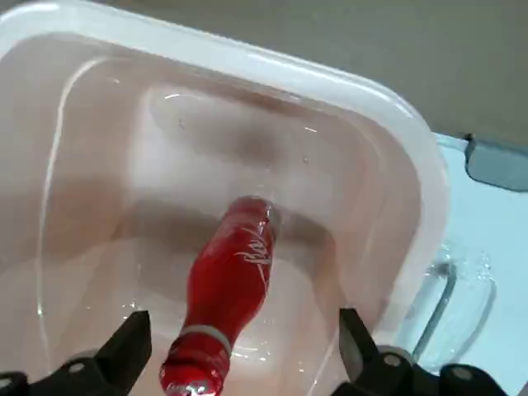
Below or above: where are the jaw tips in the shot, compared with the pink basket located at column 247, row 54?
Below

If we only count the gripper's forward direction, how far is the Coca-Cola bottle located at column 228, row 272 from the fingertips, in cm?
3.4 cm

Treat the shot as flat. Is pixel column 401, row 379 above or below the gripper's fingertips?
Below

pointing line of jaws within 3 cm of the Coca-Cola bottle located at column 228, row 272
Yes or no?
Yes

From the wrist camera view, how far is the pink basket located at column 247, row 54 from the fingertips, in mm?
117 mm

